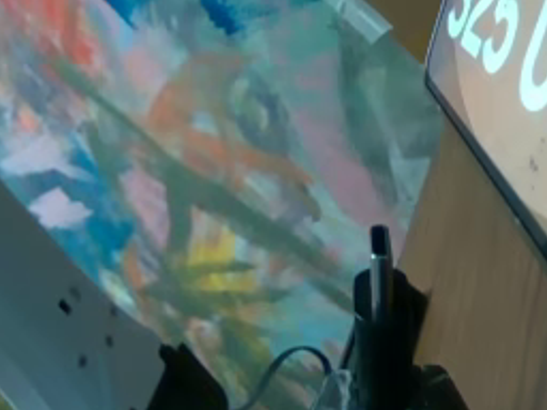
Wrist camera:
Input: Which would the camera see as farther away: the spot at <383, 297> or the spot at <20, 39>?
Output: The spot at <20, 39>.
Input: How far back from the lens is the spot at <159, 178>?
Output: About 1208 millimeters.
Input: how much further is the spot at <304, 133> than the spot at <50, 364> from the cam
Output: About 647 millimeters.
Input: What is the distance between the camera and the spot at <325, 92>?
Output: About 929 millimeters.
